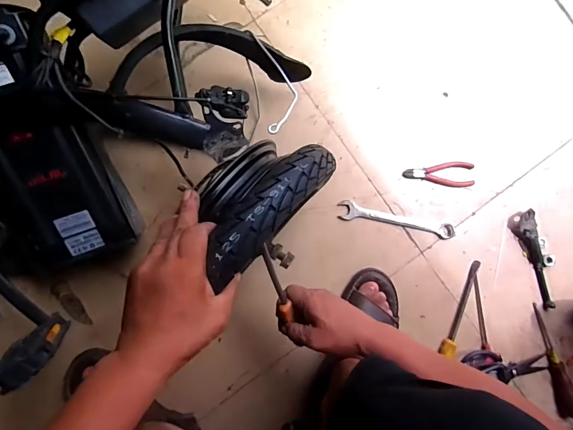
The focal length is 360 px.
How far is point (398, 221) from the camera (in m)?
0.726
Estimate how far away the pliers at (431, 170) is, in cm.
73.9
